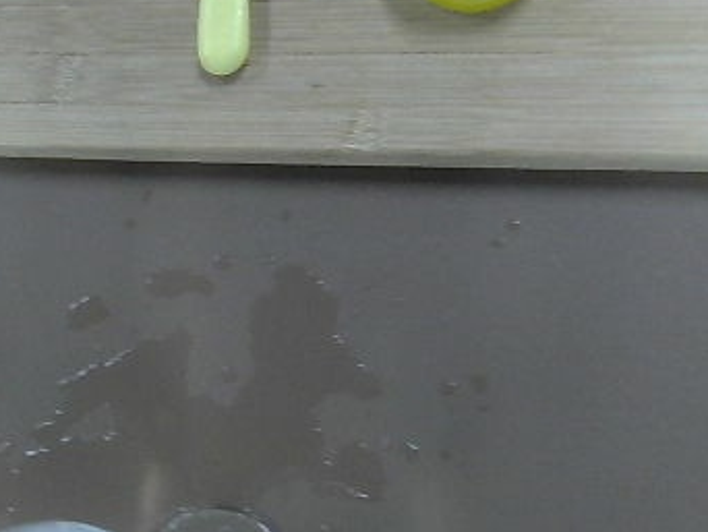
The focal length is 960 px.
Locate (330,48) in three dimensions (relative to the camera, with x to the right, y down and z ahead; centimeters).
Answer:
(-1.0, -8.8, 39.5)

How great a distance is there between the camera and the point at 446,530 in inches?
14.56

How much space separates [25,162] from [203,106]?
0.306 ft

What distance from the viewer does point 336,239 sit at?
398 mm

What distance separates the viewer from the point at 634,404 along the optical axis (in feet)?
1.201

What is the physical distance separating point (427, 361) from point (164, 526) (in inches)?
5.09

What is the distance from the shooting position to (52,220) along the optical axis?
0.423 metres

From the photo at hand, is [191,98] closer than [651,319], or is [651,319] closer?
[651,319]

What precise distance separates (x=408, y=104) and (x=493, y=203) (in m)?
0.052

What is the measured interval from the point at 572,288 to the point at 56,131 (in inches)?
8.89

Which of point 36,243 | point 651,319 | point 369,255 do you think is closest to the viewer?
point 651,319

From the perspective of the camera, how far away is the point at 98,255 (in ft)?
1.364

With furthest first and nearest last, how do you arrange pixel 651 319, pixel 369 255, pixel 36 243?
pixel 36 243 > pixel 369 255 > pixel 651 319

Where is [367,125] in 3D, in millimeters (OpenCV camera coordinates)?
(5, -56, 387)

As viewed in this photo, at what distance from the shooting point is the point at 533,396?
1.224 ft

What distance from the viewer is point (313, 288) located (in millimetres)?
396

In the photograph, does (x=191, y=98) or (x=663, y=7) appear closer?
(x=663, y=7)

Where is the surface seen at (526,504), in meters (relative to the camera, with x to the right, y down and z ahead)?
(0.066, 0.091, 0.366)

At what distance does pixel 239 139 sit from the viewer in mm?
395

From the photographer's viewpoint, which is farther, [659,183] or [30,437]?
[30,437]

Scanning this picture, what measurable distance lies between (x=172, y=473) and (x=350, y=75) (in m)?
0.179

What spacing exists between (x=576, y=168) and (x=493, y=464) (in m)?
0.120

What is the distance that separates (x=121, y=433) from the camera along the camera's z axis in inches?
15.76
